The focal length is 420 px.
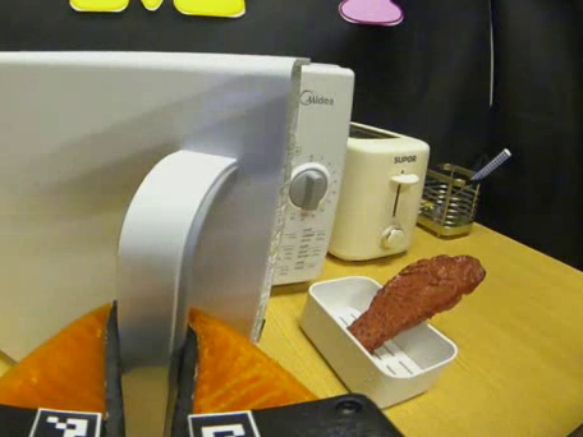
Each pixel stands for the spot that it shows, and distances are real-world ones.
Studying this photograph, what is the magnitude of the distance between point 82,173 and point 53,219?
2.9 cm

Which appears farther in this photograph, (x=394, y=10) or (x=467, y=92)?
(x=467, y=92)

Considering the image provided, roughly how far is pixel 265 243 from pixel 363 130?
44.1 cm

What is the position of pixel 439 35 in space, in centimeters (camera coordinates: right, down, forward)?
(38.9, -45.3, 85.3)

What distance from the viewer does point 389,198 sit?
458 mm

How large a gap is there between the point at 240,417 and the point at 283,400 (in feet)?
0.057

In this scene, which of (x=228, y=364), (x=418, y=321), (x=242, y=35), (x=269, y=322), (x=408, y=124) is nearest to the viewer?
(x=228, y=364)

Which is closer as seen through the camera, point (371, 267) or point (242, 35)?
point (371, 267)

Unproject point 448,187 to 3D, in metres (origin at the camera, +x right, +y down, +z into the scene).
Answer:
(0.229, -0.037, 0.563)

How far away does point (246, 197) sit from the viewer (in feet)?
0.406

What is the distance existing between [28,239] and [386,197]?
14.95 inches

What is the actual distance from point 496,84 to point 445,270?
0.882 metres

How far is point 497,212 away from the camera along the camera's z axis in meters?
0.963

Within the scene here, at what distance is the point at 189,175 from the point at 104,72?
5.0cm

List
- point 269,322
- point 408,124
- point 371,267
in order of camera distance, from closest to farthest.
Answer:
point 269,322, point 371,267, point 408,124

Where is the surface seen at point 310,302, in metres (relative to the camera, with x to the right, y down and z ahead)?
(0.019, 0.080, 0.342)

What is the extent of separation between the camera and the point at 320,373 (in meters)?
0.299

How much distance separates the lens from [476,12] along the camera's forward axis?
2.869 ft

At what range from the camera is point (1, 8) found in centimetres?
48.8

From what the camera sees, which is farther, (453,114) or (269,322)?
(453,114)

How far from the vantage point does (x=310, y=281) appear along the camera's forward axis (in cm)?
44.2

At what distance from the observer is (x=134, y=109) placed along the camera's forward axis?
0.113 metres

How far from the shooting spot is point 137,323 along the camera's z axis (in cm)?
10.9
